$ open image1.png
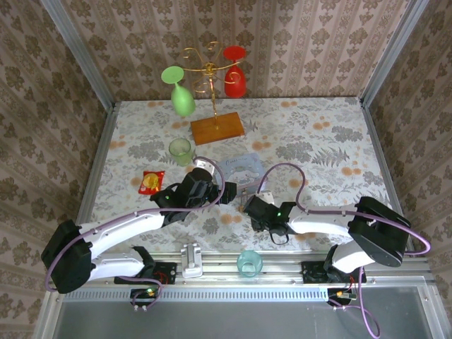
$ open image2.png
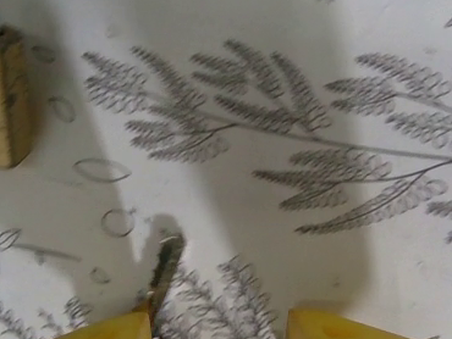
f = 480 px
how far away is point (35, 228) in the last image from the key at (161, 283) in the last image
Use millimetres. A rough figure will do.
29 mm

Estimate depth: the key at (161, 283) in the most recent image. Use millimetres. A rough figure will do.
97 mm

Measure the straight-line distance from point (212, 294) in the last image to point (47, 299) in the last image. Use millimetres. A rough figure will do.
35 mm

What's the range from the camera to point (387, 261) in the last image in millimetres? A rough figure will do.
94 mm

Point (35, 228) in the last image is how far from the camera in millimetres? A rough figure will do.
99 mm

